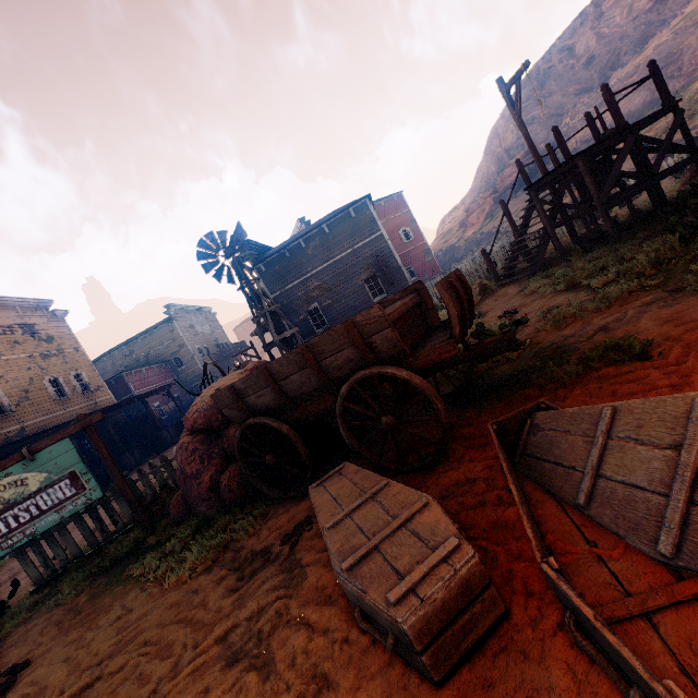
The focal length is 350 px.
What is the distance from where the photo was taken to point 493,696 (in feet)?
4.78

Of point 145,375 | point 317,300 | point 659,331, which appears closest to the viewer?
point 659,331

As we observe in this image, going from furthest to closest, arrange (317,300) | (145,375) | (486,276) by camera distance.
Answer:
(145,375) → (317,300) → (486,276)

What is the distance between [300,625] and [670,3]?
242ft

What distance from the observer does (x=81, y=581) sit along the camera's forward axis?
5363 mm

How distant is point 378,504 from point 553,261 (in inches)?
430

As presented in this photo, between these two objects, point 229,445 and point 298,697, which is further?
point 229,445

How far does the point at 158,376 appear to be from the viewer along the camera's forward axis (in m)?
36.7

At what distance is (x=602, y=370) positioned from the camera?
11.1 feet

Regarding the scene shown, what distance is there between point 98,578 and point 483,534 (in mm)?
6070

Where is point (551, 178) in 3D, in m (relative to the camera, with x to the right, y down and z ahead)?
(5.33, -4.50, 9.20)

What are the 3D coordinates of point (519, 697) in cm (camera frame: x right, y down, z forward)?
(69, 140, 140)

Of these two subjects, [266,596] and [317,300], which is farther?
[317,300]

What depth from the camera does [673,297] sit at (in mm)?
4160

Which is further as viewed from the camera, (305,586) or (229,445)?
(229,445)

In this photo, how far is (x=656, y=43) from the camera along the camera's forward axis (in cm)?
4103

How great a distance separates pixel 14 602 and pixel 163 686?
22.9 feet

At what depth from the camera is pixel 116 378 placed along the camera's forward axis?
31703 mm

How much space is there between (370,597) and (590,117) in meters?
14.1

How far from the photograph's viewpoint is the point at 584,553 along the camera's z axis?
5.89ft

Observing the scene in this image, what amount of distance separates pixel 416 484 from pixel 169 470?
598 centimetres

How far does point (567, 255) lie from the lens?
10.7 meters

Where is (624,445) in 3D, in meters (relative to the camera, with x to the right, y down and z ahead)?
(1.39, 0.49, 1.76)
